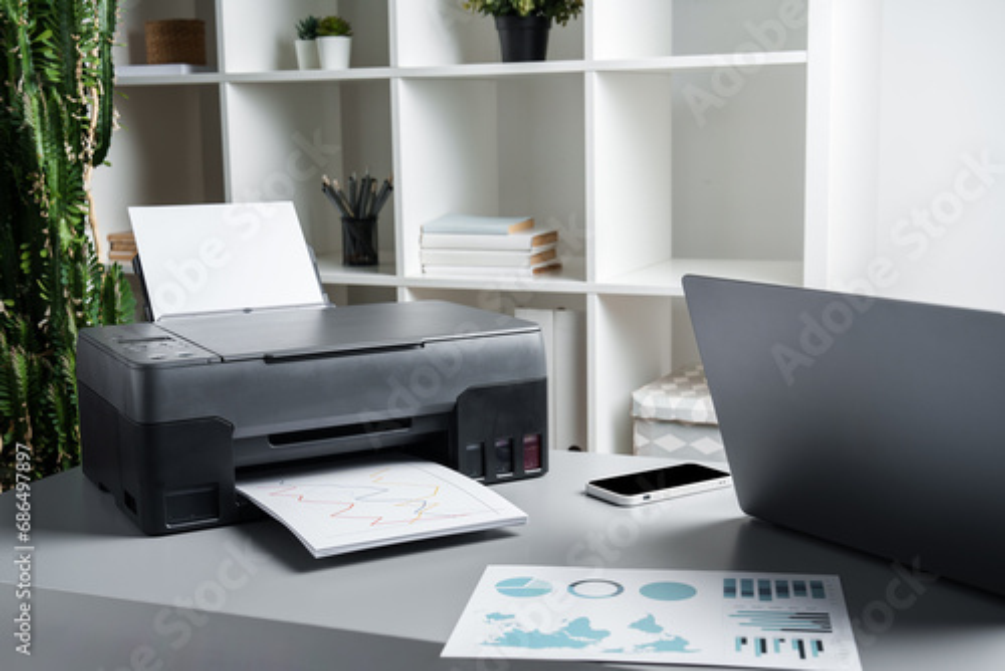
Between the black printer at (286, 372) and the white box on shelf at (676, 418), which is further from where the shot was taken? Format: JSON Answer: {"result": "white box on shelf"}
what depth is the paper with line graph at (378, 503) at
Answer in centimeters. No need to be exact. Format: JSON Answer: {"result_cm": 178}
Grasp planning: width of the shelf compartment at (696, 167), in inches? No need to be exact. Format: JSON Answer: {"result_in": 13}
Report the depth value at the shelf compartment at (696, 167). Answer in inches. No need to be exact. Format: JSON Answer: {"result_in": 119}
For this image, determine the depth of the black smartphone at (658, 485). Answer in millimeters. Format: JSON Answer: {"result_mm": 1887}
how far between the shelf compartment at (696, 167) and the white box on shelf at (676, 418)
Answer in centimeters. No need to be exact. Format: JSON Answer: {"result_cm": 52}
